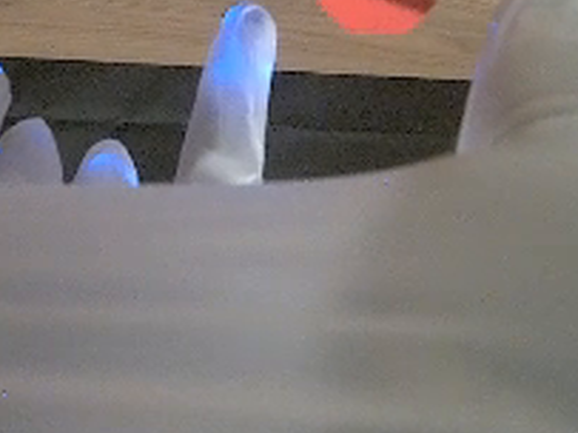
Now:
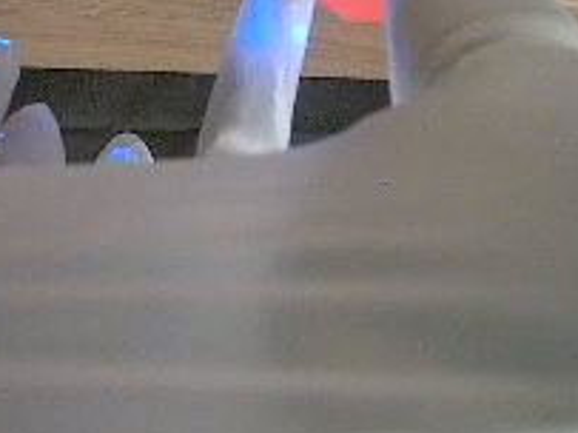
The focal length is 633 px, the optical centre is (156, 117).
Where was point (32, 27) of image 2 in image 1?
[34, 17]
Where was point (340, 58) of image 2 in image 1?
[348, 55]
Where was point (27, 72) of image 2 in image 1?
[31, 63]
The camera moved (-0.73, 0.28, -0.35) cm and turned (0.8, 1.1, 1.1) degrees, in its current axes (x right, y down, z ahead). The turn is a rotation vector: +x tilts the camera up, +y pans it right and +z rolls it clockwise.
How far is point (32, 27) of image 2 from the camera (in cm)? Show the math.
Same point in image 1: (34, 17)
Lens distortion: small, but non-square pixels can throw off triangulation
Estimated depth ≈ 49.6 cm
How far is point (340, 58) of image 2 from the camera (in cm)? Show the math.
Same point in image 1: (348, 55)
Lens distortion: small
With the camera's turn undone = (348, 55) rotated by (-0.8, -1.1, -1.1) degrees = (333, 61)
Shift in x = 333 - 340 = -7 px, too small to triangulate
Estimated depth ≈ 64.5 cm
